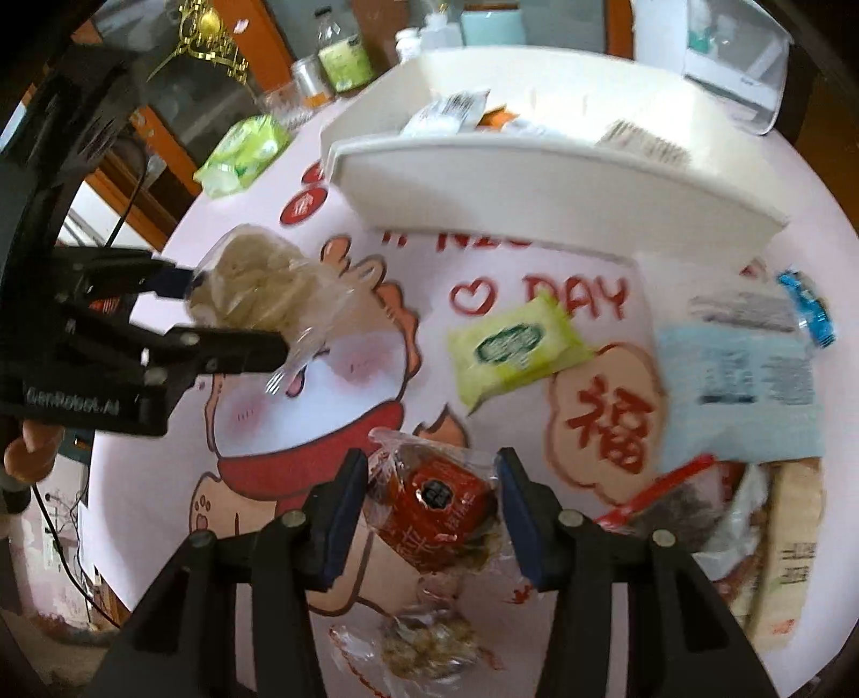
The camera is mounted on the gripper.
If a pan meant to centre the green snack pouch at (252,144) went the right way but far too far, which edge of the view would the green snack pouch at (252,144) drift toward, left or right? Right.
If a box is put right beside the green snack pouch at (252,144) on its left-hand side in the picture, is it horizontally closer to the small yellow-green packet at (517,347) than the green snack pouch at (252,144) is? No.
